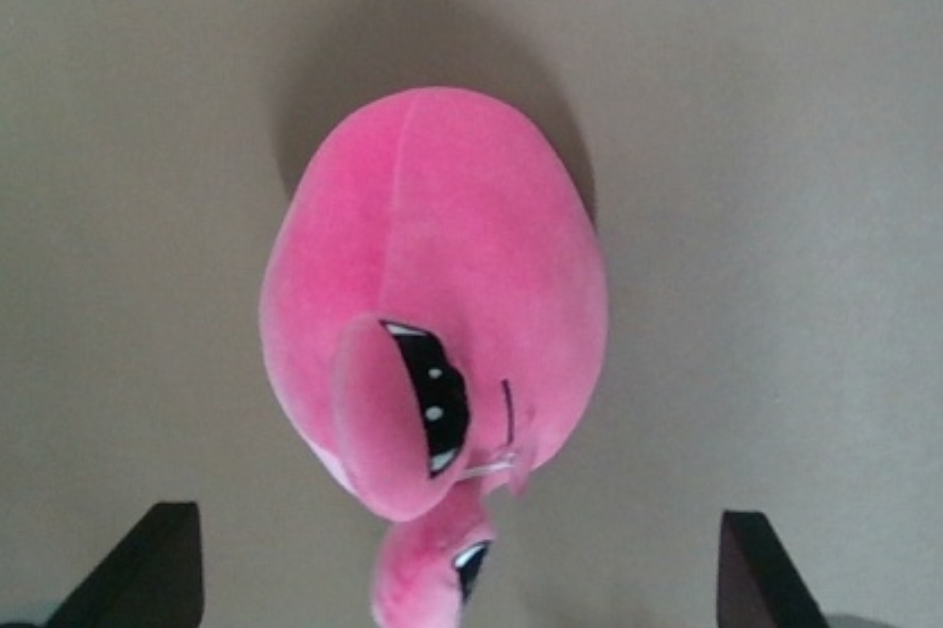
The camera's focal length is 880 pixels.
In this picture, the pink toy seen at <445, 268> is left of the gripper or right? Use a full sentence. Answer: To bring the tool in line with the pink toy seen at <445, 268>, nudge it left.
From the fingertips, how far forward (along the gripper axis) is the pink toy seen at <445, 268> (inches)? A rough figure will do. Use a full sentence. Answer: Only counting the approach direction, the pink toy seen at <445, 268> is forward of the fingertip plane by 6 in.
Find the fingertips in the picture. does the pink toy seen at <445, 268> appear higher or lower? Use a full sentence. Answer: In the picture, the pink toy seen at <445, 268> appears higher than the fingertips.
